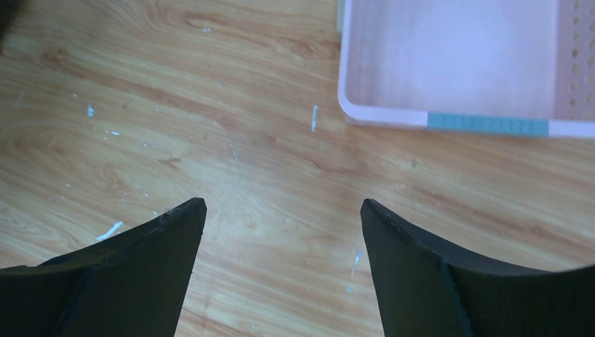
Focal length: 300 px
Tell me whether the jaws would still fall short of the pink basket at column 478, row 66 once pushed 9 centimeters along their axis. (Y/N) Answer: Y
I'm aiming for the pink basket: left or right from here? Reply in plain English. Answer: To reach the pink basket, the hand has to go right.
